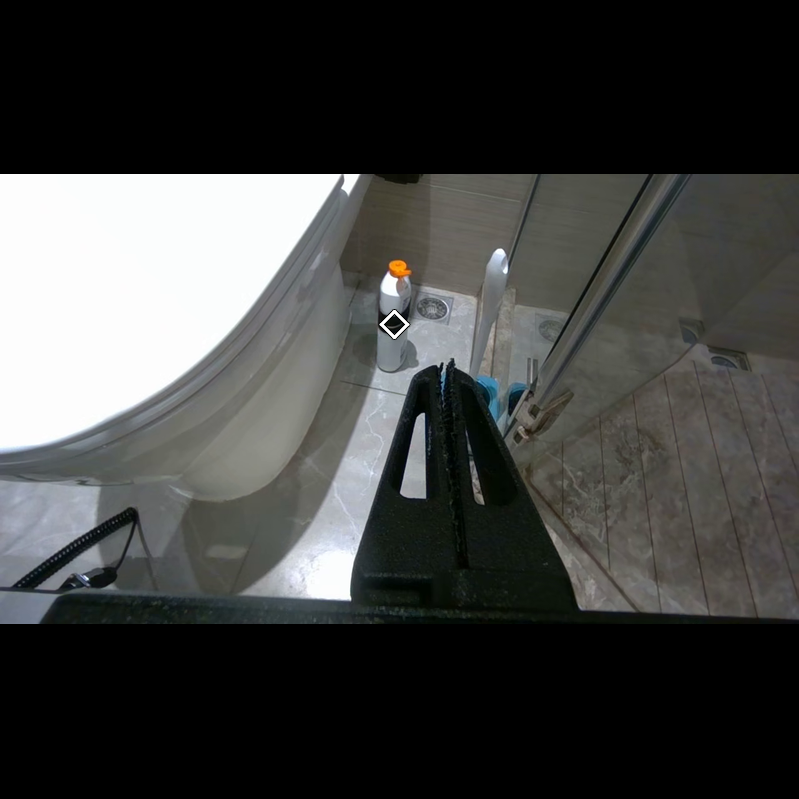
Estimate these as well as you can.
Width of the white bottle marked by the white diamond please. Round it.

2 inches

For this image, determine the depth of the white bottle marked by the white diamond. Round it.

27 inches

